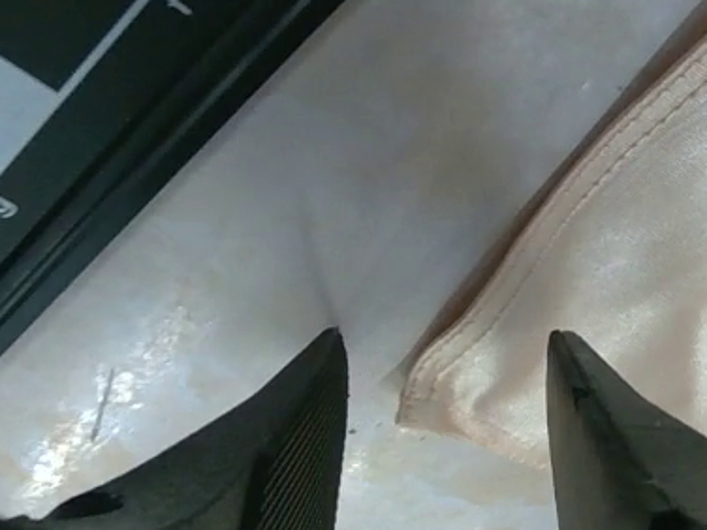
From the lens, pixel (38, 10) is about 9cm away.
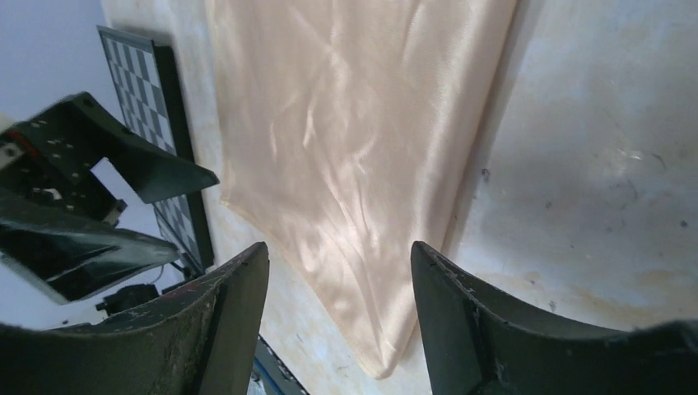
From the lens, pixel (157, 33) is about 41cm away.
